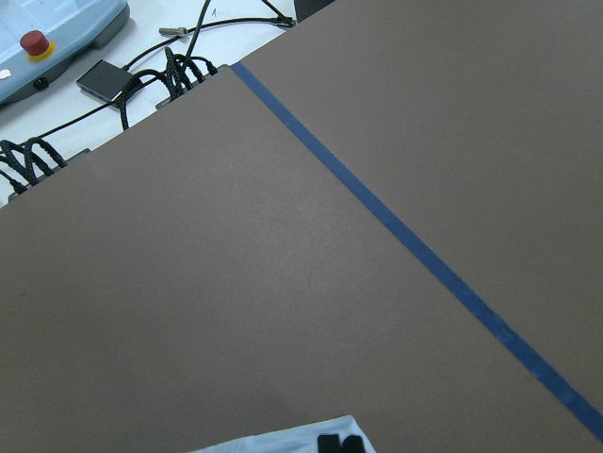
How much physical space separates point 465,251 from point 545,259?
1.72 inches

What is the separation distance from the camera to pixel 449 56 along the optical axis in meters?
0.337

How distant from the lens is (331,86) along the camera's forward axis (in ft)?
1.111

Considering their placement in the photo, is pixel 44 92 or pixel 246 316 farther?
pixel 44 92

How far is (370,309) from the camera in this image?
0.249 m

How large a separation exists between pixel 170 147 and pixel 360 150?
14.4 cm

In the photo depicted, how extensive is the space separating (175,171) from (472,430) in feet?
0.815

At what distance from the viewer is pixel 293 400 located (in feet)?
0.758

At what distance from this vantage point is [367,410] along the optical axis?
22.3cm

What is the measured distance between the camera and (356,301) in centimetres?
25.3

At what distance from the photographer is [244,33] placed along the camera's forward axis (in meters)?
0.548

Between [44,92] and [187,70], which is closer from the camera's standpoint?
[187,70]

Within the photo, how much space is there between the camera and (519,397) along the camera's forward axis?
217 mm

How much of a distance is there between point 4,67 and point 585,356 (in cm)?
63.9

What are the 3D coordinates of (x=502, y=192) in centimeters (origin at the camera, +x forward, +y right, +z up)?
(27.4, 12.6, 2.0)

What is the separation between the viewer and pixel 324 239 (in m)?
0.275

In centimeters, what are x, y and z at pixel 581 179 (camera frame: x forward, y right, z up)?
(27.0, 17.4, 2.8)

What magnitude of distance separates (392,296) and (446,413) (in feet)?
0.216

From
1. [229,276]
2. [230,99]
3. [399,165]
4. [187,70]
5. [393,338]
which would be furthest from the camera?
[187,70]

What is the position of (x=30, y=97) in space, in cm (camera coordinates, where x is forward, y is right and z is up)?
(53.9, -33.8, 15.8)

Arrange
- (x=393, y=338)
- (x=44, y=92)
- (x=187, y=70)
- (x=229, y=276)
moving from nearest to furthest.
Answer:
(x=393, y=338), (x=229, y=276), (x=187, y=70), (x=44, y=92)

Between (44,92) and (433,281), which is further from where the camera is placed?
(44,92)

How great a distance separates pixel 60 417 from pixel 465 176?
282 mm
